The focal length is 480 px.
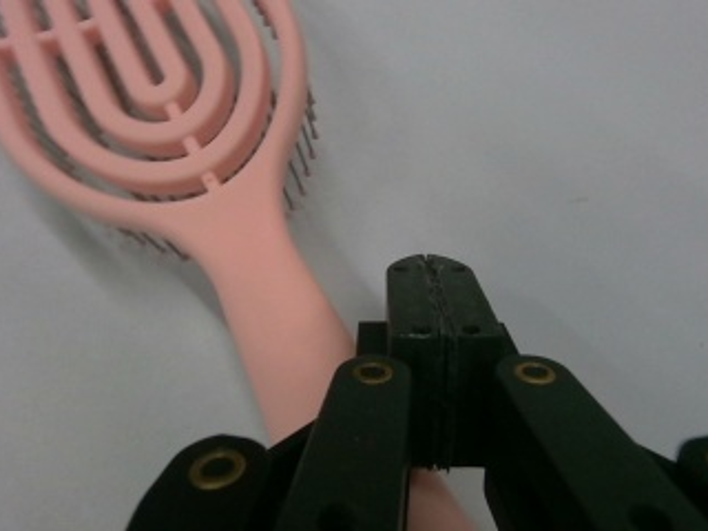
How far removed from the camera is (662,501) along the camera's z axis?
0.145 feet

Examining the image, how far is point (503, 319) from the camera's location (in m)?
0.125

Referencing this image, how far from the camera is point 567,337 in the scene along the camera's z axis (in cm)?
12.3

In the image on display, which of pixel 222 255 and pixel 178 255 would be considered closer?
pixel 222 255

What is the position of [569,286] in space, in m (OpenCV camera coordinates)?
(0.060, 0.006, 0.129)

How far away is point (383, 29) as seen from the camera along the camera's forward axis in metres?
0.168

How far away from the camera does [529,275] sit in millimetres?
130

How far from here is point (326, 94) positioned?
0.155 m

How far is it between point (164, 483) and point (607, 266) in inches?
4.85

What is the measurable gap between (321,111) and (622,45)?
0.115 meters

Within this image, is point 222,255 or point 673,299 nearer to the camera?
point 222,255

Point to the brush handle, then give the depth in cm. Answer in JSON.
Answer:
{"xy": [282, 321], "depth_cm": 8.5}

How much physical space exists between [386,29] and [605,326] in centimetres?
12.2

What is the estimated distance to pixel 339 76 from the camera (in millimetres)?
158

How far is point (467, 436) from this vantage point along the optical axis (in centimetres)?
7.7

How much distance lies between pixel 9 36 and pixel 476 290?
10.7cm

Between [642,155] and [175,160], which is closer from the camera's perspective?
[175,160]

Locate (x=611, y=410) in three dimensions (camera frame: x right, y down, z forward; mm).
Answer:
(64, 36, 115)
